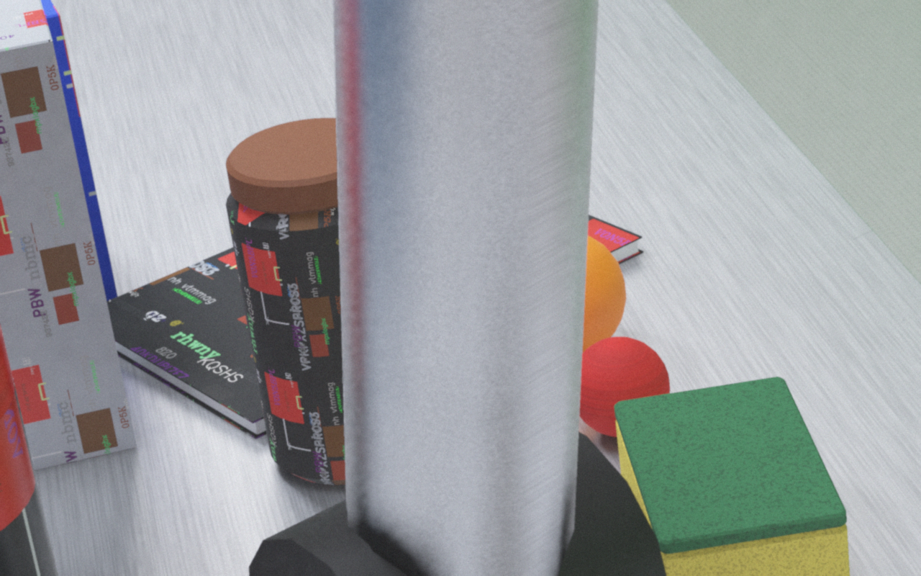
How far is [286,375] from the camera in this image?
3.337ft

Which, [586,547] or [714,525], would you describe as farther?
[714,525]

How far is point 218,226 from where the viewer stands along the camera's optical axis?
4.236ft

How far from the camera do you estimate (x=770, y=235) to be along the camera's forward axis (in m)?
1.20

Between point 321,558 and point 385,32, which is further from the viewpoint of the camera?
point 321,558

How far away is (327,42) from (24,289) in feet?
1.66

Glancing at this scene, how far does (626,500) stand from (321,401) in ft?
0.94

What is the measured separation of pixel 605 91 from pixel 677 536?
1.737 ft

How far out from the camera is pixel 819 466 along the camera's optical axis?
934 mm

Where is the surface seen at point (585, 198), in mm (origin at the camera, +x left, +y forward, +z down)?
(-34, 667, -24)

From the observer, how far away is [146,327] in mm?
1175

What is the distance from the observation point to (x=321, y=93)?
1.44 metres

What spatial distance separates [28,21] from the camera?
1026 mm

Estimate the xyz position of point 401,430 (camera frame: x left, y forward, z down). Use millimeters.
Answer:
(16, 688, 40)

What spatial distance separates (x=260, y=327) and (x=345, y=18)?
1.321 feet

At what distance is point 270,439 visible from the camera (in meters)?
1.05

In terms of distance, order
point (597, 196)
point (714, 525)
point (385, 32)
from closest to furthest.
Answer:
1. point (385, 32)
2. point (714, 525)
3. point (597, 196)
